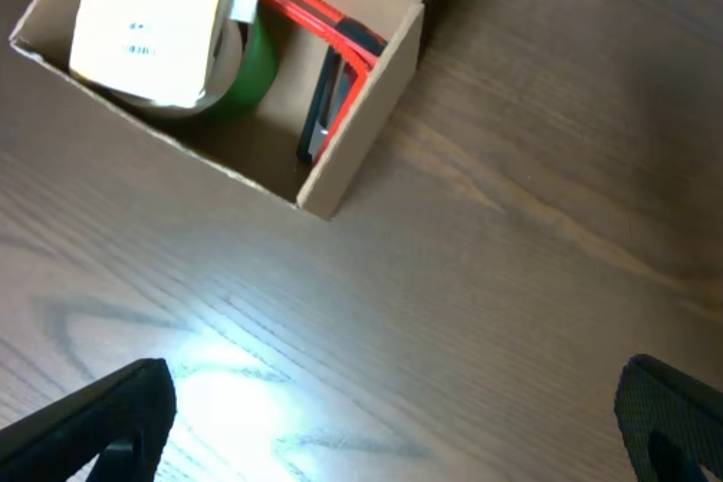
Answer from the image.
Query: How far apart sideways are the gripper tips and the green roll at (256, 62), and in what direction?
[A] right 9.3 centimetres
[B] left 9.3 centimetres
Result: B
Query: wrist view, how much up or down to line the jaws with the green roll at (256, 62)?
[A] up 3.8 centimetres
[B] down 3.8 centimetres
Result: A
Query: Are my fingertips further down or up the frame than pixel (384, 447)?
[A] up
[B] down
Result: A
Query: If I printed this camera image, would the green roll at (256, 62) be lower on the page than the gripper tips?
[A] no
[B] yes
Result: A
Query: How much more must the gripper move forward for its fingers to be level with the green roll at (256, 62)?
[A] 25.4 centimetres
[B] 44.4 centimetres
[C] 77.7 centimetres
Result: A
